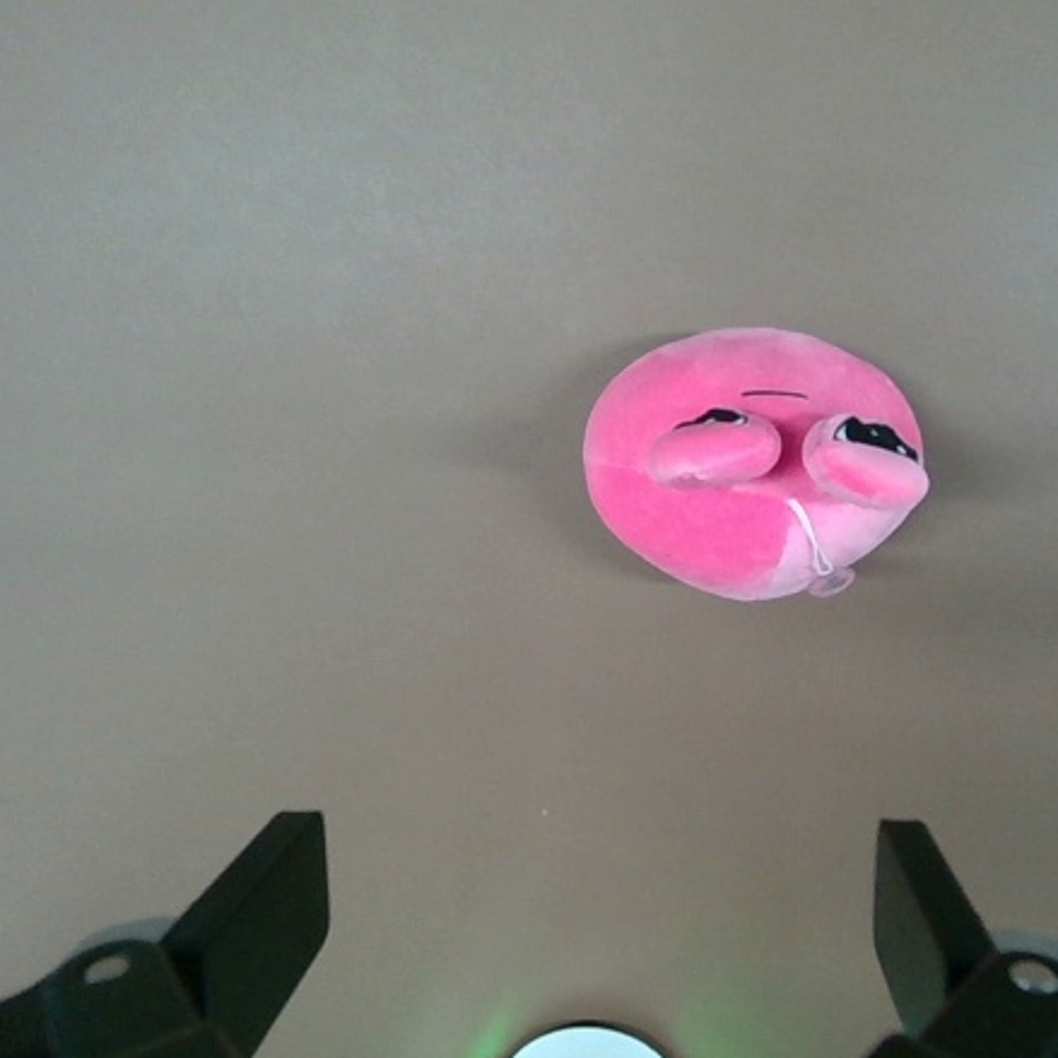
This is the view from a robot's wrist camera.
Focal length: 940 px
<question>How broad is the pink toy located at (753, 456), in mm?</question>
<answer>179 millimetres.</answer>
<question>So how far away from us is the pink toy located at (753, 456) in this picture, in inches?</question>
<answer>16.4 inches.</answer>
